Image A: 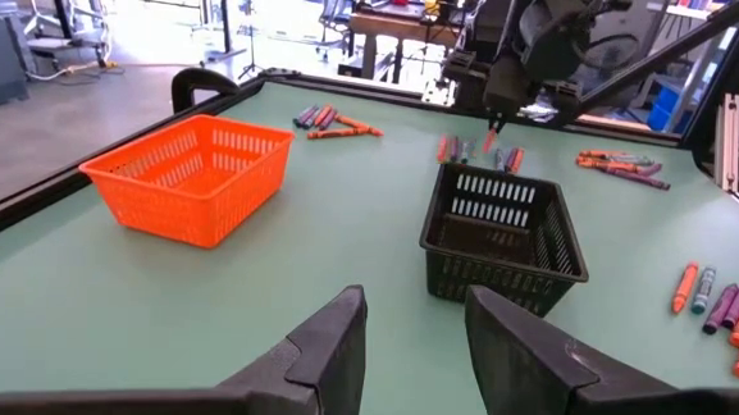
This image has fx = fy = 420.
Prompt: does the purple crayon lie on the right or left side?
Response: Right

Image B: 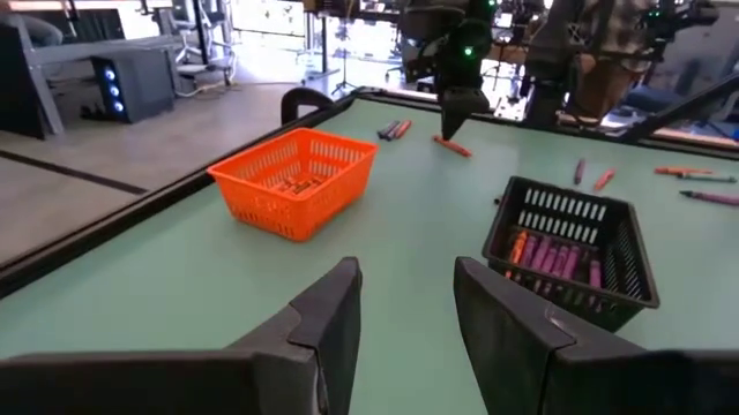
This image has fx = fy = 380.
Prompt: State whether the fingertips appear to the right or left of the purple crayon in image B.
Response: Left

